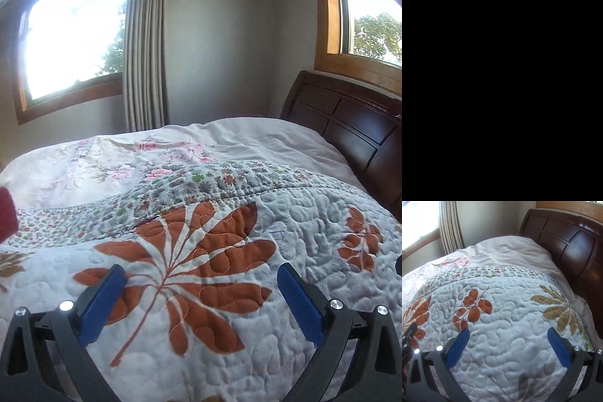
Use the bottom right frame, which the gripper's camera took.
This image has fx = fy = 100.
which is nearer, the floral quilted bedspread @ <511, 312> or the white sheet @ <508, 247>
Answer:
The floral quilted bedspread.
I'd like to know the distance between the white sheet @ <508, 247> and the floral quilted bedspread @ <511, 312>. Report lengths in centimetres.
Answer:
58.7 centimetres.
I'd like the distance from the camera to the point at <518, 261>. Report lengths in centimetres.
Answer:
49.1 centimetres.
does the camera sit more than 30 centimetres from the point at <496, 239>
Answer:
Yes.
what depth is the point at <543, 271> at
Report lengths in centimetres.
Answer:
42.3 centimetres.
How much more depth does the point at <459, 231> have than the point at <545, 350>? Report lengths in centimetres.
Answer:
95.3 centimetres.
